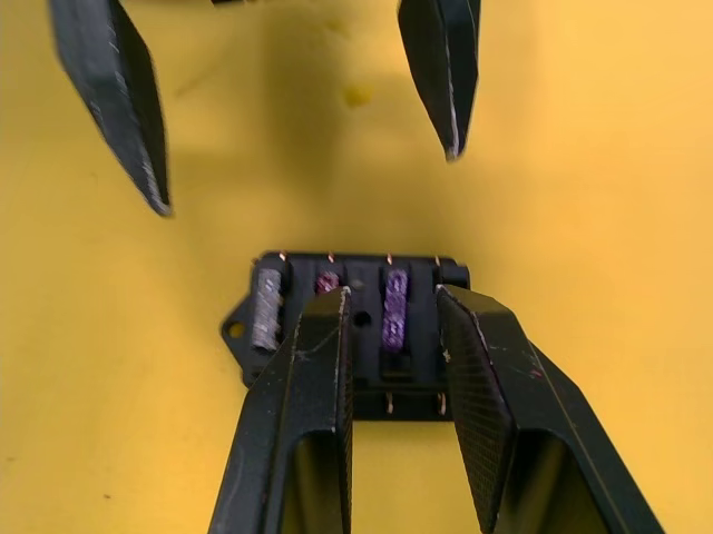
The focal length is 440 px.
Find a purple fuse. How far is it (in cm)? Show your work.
Position in the image: (393, 318)
Endpoints: (392, 350), (397, 269)
Size in pixels = √((397 - 392)² + (350 - 269)²) = 81 px
Actual size ≈ 2.4 cm
Distance from the camera = focal length · actual size / size in pixels = 440 · 2.4 / 81 = 13.0 cm
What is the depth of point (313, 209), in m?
0.15
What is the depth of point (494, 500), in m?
0.07
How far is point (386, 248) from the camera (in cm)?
14.3
